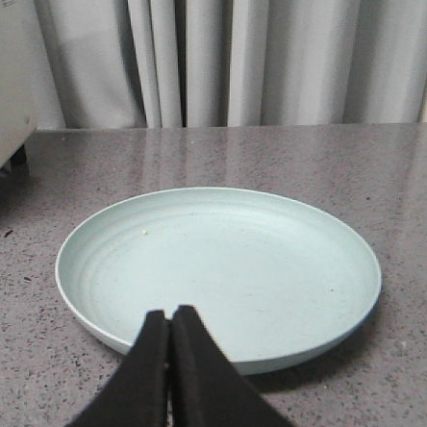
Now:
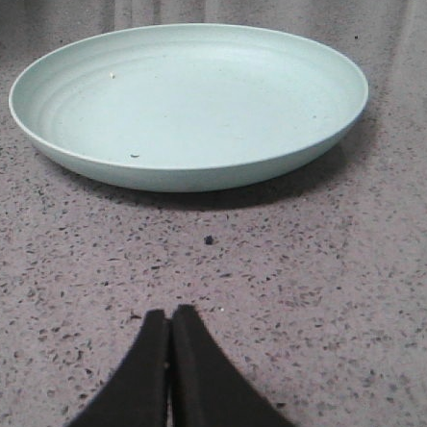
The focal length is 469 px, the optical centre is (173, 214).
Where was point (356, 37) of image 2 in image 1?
[368, 198]
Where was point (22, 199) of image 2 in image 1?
[60, 370]
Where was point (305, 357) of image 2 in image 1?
out of view
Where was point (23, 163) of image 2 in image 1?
[62, 328]
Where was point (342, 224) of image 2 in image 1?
[362, 419]
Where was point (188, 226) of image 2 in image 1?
hidden
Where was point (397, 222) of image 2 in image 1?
[414, 420]
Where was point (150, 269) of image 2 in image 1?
out of view
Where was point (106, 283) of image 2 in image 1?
out of view
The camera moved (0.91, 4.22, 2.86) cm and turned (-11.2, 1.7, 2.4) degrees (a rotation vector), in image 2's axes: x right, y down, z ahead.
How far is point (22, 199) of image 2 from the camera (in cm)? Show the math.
Match in image 1: (60, 370)
Lens distortion: small
With the camera's turn undone = (60, 370) rotated by (11.2, -1.7, -2.4) degrees = (55, 279)
Parallax in y = 279 − 199 = 80 px
Pixels from centre = 279 − 214 = 65 px
Depth = (focal length × move down − pixels from centre × move ahead) / parallax = (469 × 4.22 − 65 × 2.86) / 80 = (1979.18 − 185.9) / 80 = 1793.28 / 80 = 22.4 cm
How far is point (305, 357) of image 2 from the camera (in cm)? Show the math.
Match in image 1: out of view, so can't triangulate
Estimated depth ≈ 15.6 cm
